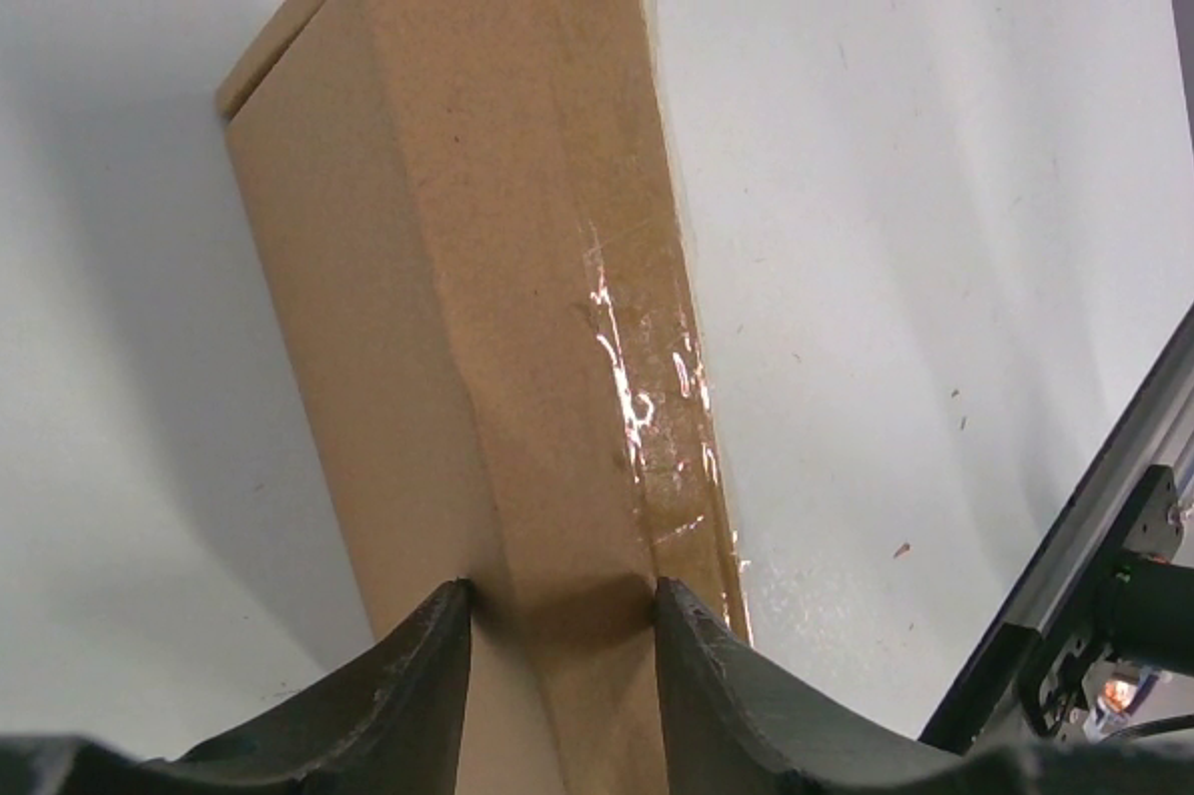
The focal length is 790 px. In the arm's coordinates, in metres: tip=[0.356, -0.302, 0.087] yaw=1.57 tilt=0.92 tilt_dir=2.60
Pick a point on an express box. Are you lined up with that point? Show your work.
Express box: pixel (503, 301)
Going straight down, the gripper lands at: (558, 579)
Error right in the picture ≈ -0.018 m
Error up in the picture ≈ 0.050 m
Picture right, in the arm's axes = (cos(yaw), sin(yaw)) = (cos(1.57), sin(1.57)) = (0.001, 1.000)
Picture up, in the arm's axes = (-sin(yaw), cos(yaw)) = (-1.000, 0.001)
Move = error right × picture right + error up × picture up = -0.018 × (0.001, 1.000) + 0.050 × (-1.000, 0.001) = (-0.050, -0.018) m
Target = tip + move = (0.356, -0.302) + (-0.050, -0.018) = (0.306, -0.320) m
Length of the move = √((-0.050)² + (-0.018)²) = 0.053 m
Lined up (within 0.02 m)? 0.053 ≥ 0.02, so no
